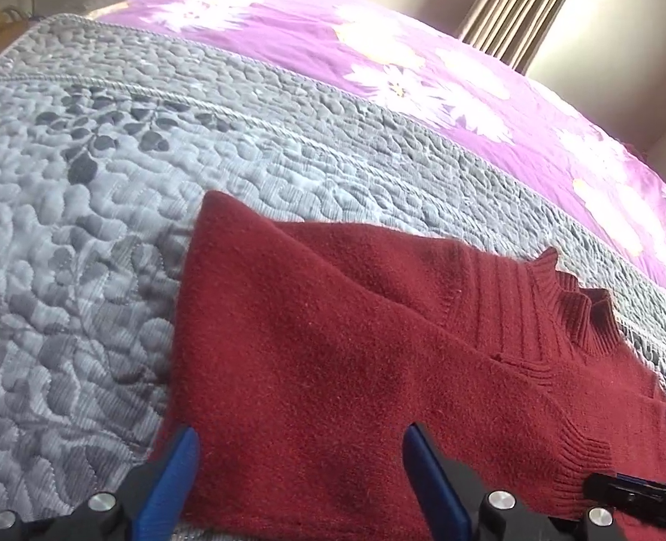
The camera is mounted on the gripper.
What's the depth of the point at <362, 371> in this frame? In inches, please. 7.2
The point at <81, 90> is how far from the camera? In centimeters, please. 27.3
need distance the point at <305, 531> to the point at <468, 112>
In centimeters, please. 66.3
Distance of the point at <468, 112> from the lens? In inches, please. 23.2
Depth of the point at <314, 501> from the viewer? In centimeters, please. 13.9
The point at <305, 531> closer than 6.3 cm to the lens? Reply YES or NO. NO
